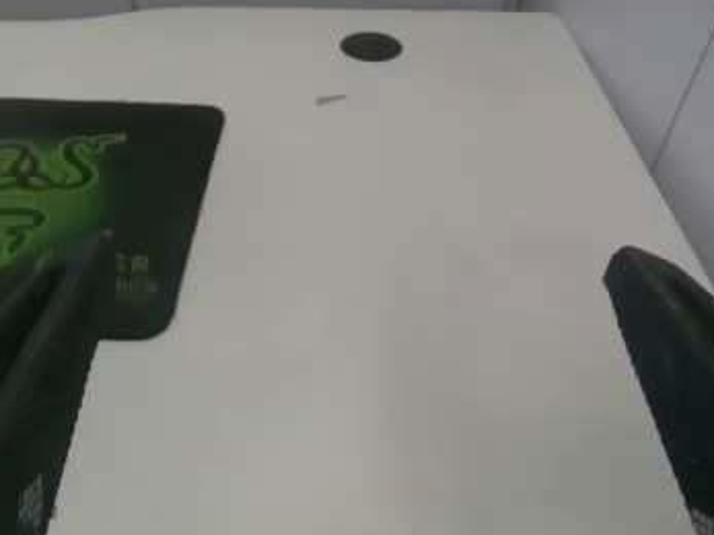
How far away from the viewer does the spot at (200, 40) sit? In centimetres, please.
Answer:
63.3
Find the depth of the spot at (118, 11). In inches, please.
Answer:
28.0
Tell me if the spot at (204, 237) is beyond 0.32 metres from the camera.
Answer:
Yes
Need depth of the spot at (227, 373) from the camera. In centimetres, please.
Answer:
36.3
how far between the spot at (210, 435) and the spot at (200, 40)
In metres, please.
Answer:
0.431
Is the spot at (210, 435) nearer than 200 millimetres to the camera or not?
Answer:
No
